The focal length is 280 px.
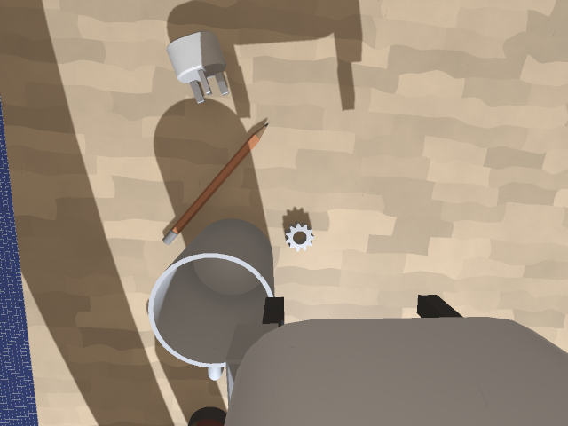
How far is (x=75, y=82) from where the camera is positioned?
0.24 m

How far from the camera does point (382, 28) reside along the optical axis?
0.796ft

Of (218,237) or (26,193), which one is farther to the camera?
(26,193)

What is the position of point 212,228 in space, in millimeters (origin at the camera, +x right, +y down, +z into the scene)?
(-61, 13, 237)

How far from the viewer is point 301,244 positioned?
26.3cm

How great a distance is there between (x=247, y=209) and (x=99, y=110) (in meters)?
0.15

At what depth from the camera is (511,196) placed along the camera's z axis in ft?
0.92

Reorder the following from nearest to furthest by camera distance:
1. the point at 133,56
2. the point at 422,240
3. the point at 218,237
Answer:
the point at 218,237, the point at 133,56, the point at 422,240

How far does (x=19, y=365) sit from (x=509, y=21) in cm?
158.8

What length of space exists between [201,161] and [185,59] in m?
0.08

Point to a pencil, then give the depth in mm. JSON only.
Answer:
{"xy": [214, 185], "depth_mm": 253}

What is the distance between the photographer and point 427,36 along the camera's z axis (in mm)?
246

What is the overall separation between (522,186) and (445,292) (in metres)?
0.13

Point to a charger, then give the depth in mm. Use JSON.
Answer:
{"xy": [198, 61], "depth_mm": 211}

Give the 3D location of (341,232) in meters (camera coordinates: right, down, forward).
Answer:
(0.057, 0.020, 0.277)

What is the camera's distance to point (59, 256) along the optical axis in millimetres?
267

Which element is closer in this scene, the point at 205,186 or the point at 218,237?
the point at 218,237

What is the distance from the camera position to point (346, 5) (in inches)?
9.35

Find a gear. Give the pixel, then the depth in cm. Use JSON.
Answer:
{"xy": [302, 241], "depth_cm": 26.9}

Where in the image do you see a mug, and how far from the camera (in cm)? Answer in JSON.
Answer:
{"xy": [212, 293], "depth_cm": 27.2}

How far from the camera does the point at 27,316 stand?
27.7 centimetres
